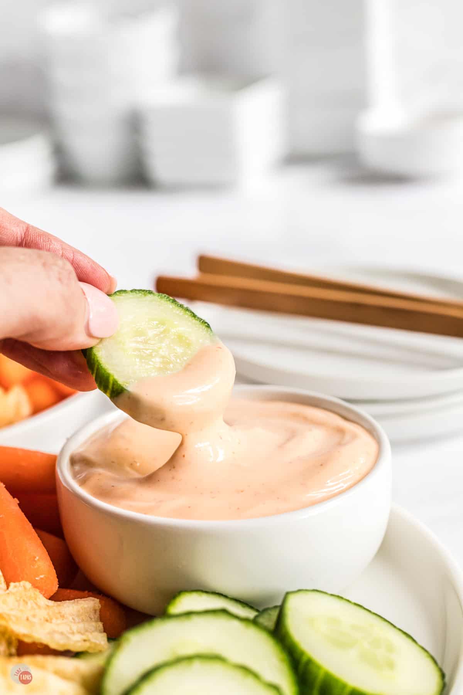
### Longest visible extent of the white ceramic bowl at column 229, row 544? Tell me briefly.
Approximately 83 millimeters.

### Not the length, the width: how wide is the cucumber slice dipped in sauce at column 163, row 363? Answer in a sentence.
That'd be about 43 millimeters.

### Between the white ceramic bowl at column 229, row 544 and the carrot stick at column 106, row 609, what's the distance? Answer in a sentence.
I'd say 43 millimeters.

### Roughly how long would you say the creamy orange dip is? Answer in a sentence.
I'd put the creamy orange dip at 80 millimeters.

